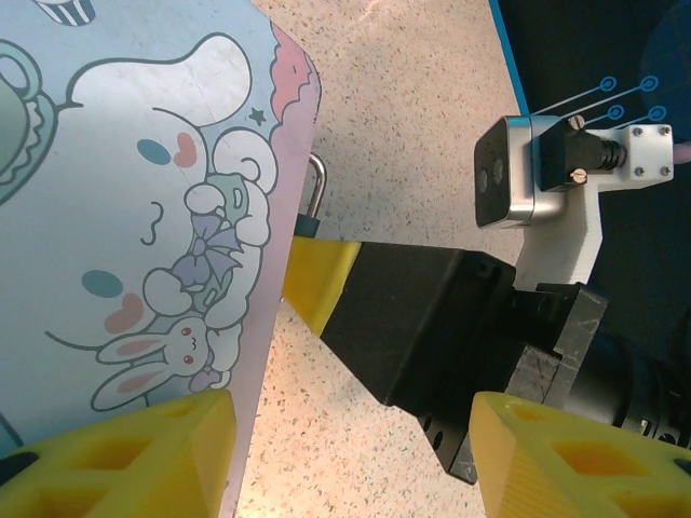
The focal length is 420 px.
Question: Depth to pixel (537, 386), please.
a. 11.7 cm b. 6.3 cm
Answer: a

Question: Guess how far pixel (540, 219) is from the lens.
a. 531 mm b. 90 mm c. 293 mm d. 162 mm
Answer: d

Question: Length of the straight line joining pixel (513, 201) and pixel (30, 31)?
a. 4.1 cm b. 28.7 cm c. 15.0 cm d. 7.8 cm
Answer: c

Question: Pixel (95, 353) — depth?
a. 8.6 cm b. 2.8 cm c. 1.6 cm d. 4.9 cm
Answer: a

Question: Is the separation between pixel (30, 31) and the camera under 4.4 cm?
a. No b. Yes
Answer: a

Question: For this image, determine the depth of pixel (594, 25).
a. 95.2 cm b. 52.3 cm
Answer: b

